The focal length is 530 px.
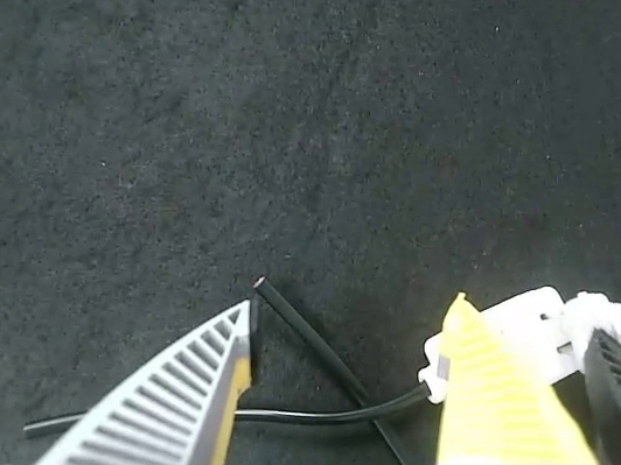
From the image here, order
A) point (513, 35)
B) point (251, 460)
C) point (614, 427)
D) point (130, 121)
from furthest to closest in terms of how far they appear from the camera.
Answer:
point (513, 35) → point (130, 121) → point (251, 460) → point (614, 427)

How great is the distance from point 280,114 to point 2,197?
10.8cm

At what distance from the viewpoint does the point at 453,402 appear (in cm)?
10.2

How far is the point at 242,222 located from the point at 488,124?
111 mm

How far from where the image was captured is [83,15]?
0.21m

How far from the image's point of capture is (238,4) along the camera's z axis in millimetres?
224

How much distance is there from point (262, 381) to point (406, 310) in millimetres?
59

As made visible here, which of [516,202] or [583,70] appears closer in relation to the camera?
[516,202]

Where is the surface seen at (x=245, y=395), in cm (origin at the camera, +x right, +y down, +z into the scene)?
(-2.2, 5.6, 18.1)

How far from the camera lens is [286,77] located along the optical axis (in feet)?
0.71

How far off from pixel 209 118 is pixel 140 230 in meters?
0.05

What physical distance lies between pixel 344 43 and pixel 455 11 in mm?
54

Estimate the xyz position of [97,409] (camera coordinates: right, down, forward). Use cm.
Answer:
(-3.6, 3.0, 8.9)

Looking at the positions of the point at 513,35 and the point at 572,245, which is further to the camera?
the point at 513,35

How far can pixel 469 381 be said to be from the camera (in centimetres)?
10.6

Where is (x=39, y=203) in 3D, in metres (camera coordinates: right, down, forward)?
(-0.099, -0.011, 0.189)

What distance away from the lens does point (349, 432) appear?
18.3 cm

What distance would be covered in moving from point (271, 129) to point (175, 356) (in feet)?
0.41

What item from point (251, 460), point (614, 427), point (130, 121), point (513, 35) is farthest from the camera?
point (513, 35)

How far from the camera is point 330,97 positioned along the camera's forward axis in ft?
0.71

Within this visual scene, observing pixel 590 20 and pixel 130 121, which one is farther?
pixel 590 20

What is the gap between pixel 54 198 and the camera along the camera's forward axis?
19.0 cm

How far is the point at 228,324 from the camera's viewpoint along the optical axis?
0.12m
